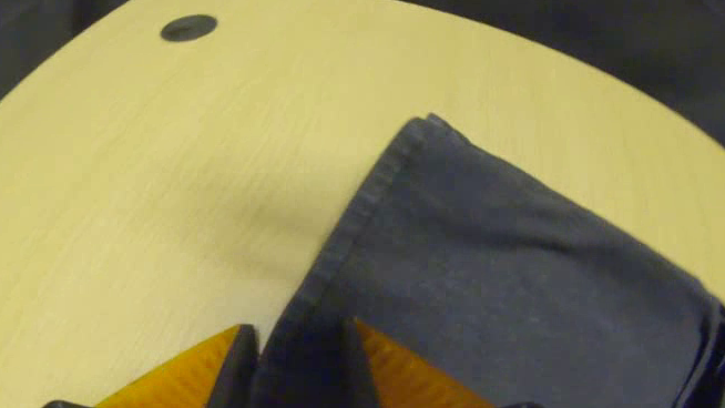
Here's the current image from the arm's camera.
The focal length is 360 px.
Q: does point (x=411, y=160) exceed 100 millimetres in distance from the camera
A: Yes.
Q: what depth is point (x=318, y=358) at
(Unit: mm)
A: 143 millimetres.
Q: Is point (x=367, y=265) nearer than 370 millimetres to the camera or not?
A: Yes.
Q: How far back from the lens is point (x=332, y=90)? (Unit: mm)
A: 240 millimetres.
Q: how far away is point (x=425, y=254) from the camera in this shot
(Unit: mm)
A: 185 millimetres.
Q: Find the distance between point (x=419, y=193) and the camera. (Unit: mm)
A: 203 millimetres.
